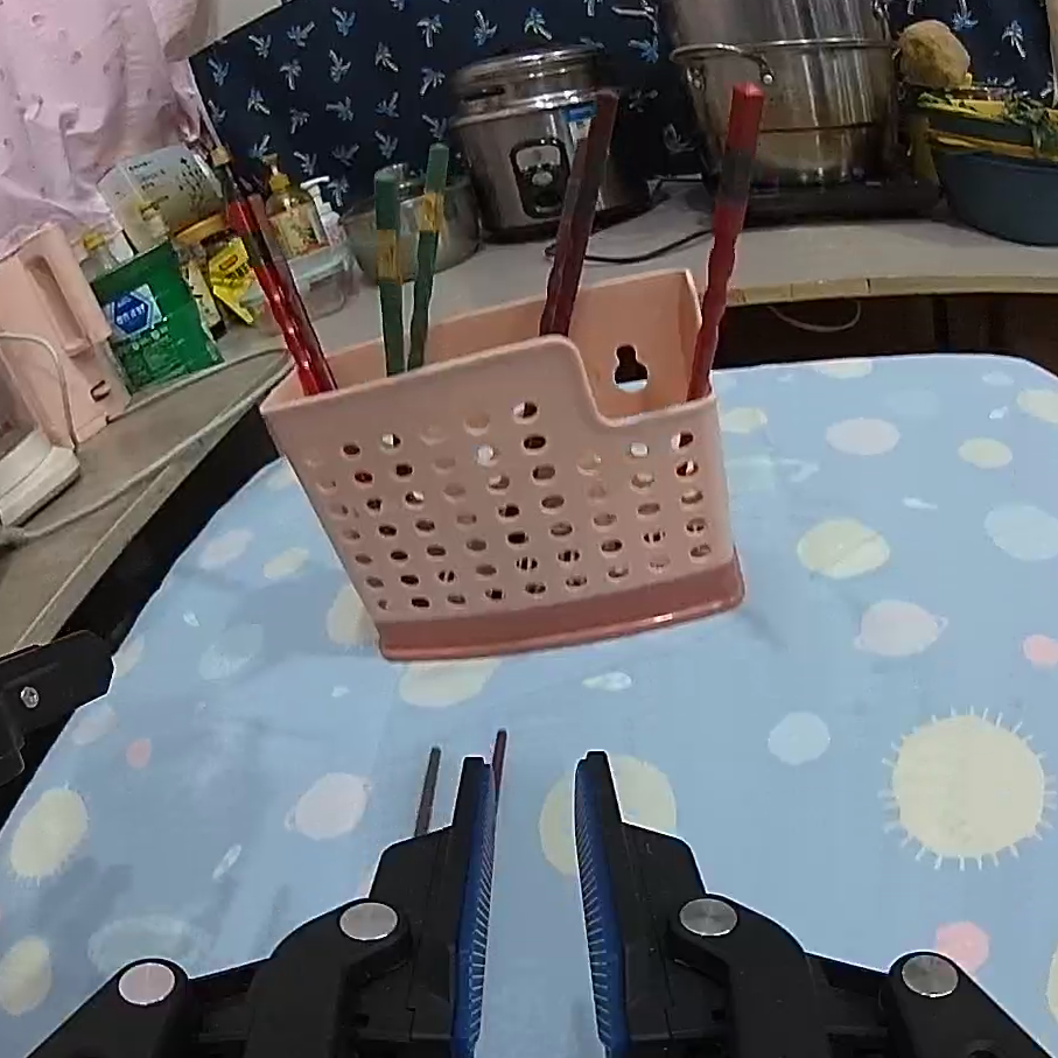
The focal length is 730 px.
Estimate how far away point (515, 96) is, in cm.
74.4
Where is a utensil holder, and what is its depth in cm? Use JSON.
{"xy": [530, 490], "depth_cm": 29.3}
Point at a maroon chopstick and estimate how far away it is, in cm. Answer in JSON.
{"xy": [556, 301], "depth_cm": 29.2}
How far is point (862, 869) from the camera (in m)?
0.22
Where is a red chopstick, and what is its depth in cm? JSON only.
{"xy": [744, 111], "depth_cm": 15.5}
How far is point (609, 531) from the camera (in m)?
0.30
